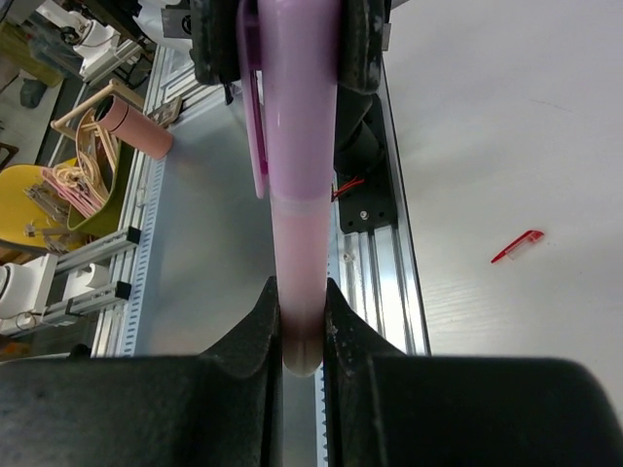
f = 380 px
> What depth does the camera see the spot at <550, 299> at? [centimeters] Leave out the unit.
33.0
> Taking depth into account, what's the distance between the spot at <554, 164> and the spot at <496, 350>? [centimeters] Leave out the unit.
18.9
> Work out how far the spot at <25, 195> is from the camera's viewpoint. [centimeters] Leave out the unit.
145.9
> Tell which is farther away: the spot at <38, 106> or the spot at <554, 164>.
spot at <38, 106>
> Is the spot at <496, 350> farther from the camera than the spot at <541, 18>, or is it the other way around?
spot at <541, 18>
> Tell me the distance from the viewpoint to the spot at <474, 274>. [centimeters] Leave out the unit.
37.3
